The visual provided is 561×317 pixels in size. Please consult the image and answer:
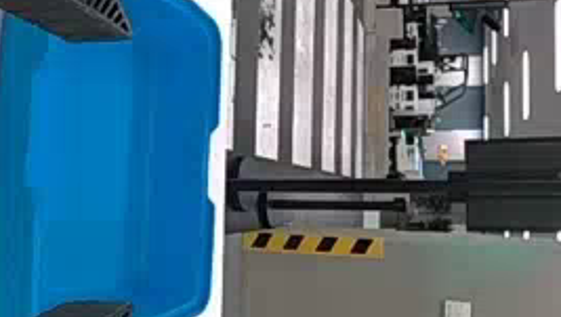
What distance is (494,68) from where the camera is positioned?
915.5 centimetres

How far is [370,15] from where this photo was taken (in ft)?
22.864

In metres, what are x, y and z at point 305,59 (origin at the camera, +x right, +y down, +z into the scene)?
(0.216, -0.832, 3.871)

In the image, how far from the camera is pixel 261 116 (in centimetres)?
291.3

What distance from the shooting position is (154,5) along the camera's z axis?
0.450 m

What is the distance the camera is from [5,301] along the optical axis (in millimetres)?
306

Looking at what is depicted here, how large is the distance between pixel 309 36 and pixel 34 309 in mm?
3872

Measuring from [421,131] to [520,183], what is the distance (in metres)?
8.275

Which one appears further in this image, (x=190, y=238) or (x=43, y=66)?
(x=190, y=238)

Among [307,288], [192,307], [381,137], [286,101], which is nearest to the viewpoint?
[192,307]

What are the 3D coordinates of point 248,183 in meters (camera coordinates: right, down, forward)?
(-0.124, 0.102, 1.827)

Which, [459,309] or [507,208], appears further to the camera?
[459,309]

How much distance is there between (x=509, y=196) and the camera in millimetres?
1540

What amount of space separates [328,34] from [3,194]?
179.72 inches

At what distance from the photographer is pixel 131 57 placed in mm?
497

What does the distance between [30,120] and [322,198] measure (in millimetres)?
4172

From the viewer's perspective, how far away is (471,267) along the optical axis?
2216mm

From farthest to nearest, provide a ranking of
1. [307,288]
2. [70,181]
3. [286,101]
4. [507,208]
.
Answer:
[286,101] → [307,288] → [507,208] → [70,181]

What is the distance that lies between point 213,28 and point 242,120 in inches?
84.39

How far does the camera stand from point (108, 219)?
46.8 cm

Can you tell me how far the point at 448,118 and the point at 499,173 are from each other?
8.389 meters

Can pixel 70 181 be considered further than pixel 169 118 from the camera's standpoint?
No

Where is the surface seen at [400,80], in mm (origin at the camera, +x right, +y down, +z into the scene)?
(2417, -1563, 9136)
